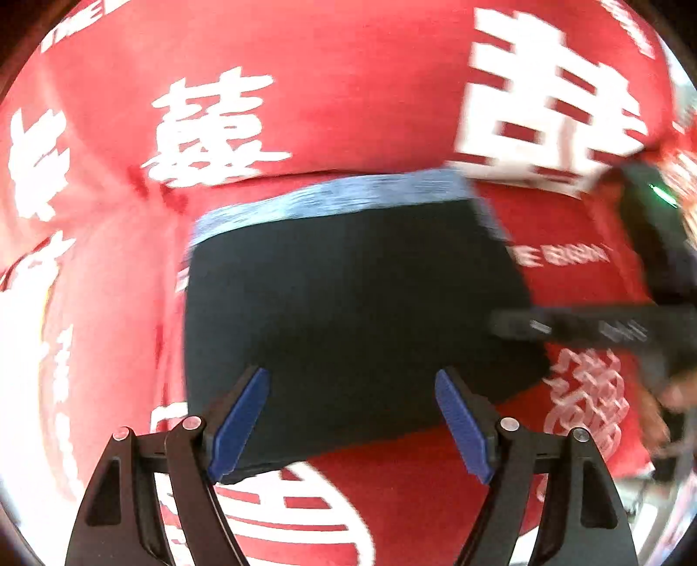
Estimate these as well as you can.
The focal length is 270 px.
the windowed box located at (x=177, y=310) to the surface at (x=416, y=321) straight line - no windowed box in view
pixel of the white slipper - no white slipper in view
the surface at (x=191, y=439) to the surface at (x=422, y=240) straight line - 203 mm
estimated depth of the black pants located at (x=349, y=305) - 193 mm
